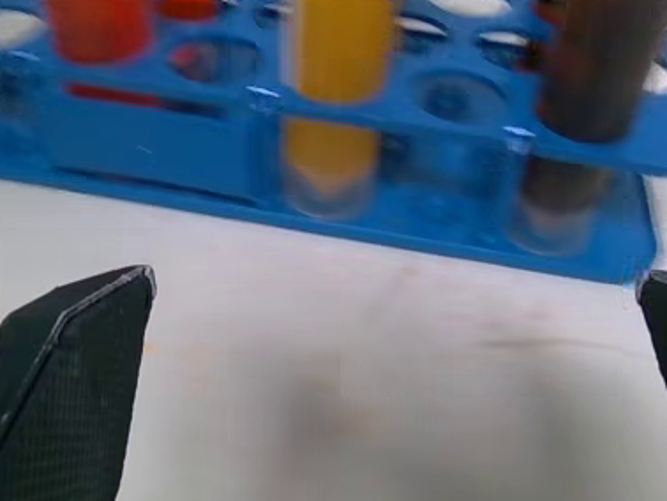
**Question:** Okay, pixel <22, 327> versus pixel <117, 186>: which one's closer to the camera?
a) pixel <22, 327> b) pixel <117, 186>
**Answer:** a

**Question:** I'm trying to figure out how much farther back pixel <57, 104> is than pixel <660, 337>. Any idea?
a) 101 millimetres b) 394 millimetres c) 199 millimetres d) 51 millimetres
**Answer:** a

**Question:** From where this photo was taken, how far away is pixel <300, 358>?
a) 391 millimetres b) 185 millimetres
**Answer:** b

